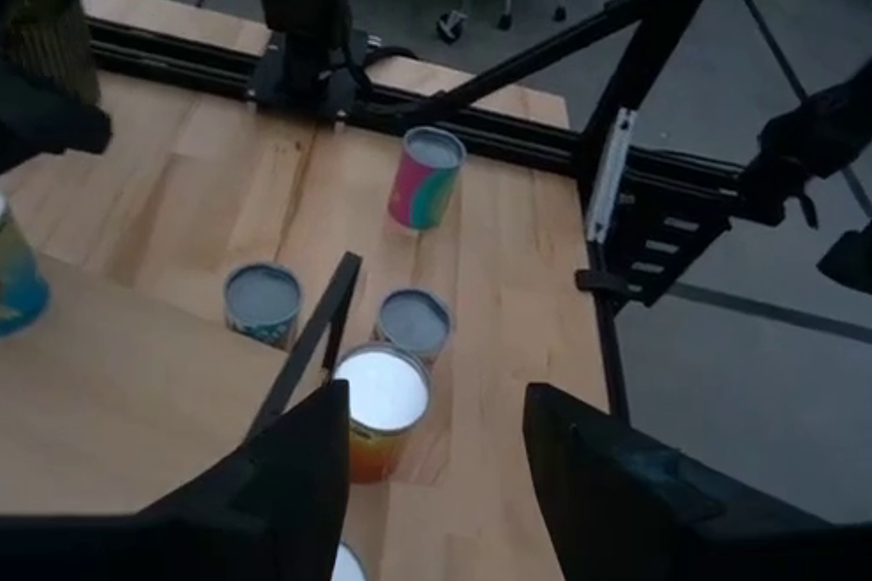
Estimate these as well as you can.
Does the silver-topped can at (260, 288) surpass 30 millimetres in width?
yes

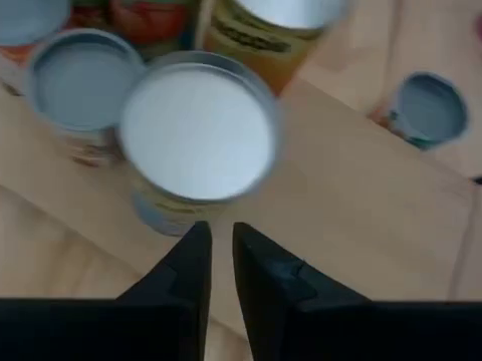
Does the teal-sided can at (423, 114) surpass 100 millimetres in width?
no

